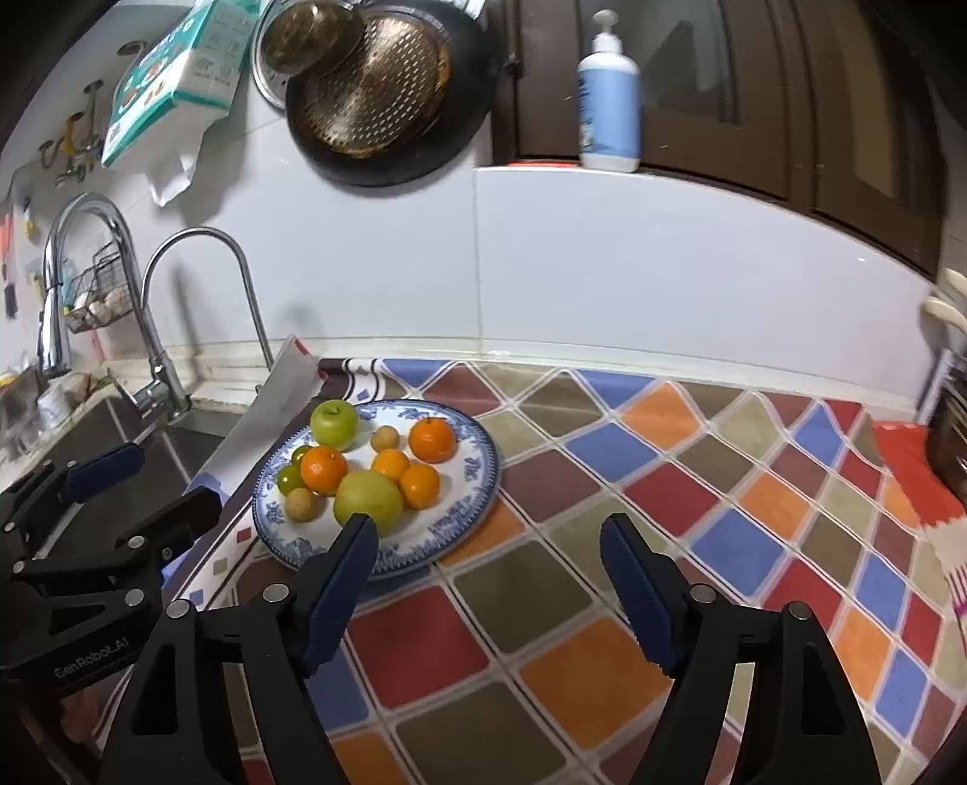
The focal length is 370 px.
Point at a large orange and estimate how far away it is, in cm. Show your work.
Pixel: (431, 437)
Endpoints: (423, 418), (440, 461)
Span in the image = √((440 − 423)² + (461 − 418)²) = 46 px
Physical span ≈ 4.0 cm
Distance = focal length × physical span ÷ span in the image = 370 × 4.0 ÷ 46 = 32.2 cm
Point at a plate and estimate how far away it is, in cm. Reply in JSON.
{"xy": [424, 535], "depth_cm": 25.2}
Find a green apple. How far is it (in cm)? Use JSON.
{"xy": [333, 421], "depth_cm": 31.8}
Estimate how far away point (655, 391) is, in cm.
35.9
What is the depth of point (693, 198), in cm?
27.4
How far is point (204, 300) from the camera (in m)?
0.438
